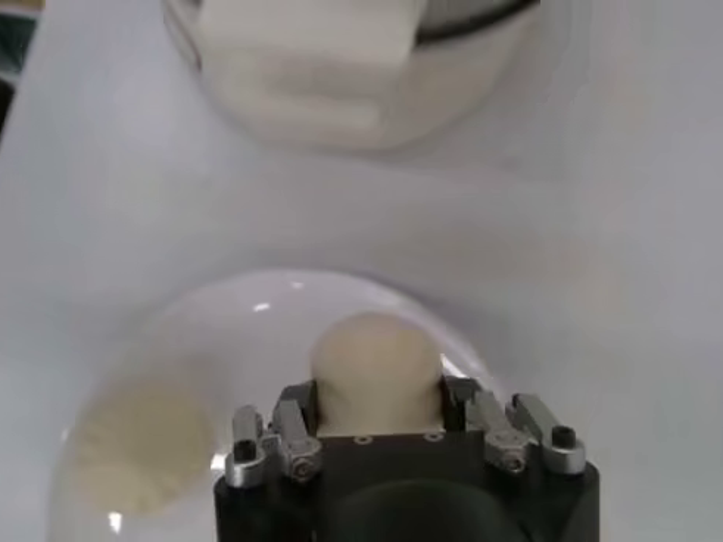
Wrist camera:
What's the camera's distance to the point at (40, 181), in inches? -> 13.9 in
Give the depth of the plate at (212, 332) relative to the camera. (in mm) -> 333 mm
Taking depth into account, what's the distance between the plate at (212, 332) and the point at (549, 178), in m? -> 0.289 m
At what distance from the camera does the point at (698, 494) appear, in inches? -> 14.2 in
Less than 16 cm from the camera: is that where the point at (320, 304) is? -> no
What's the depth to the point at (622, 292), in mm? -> 386 mm
